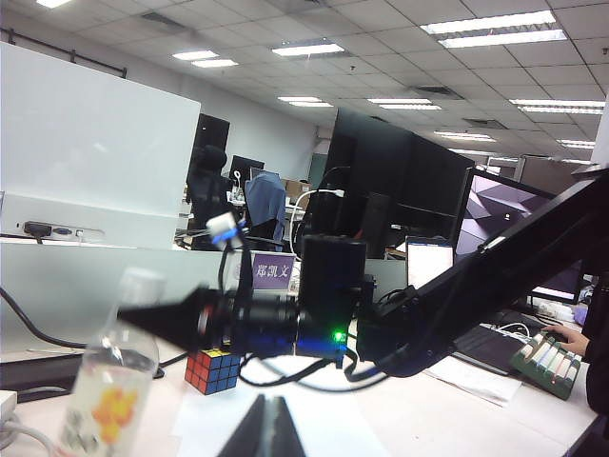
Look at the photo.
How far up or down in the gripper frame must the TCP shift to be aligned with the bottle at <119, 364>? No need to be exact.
Down 20 cm

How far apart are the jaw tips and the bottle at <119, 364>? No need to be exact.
About 32 cm

